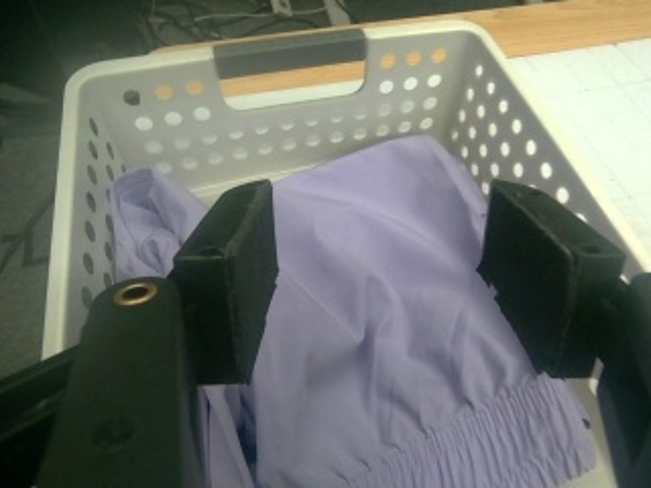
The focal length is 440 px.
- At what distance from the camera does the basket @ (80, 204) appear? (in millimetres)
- Its depth is about 177 mm.
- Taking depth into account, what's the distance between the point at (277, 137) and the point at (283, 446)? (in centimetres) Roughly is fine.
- I'd say 17 cm.
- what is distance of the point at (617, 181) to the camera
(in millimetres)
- It's 282 mm away.
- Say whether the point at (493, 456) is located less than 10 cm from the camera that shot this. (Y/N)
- N
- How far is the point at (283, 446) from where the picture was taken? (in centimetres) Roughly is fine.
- The camera is 15 cm from the point at (283, 446).
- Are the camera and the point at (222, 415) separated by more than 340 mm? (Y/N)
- N
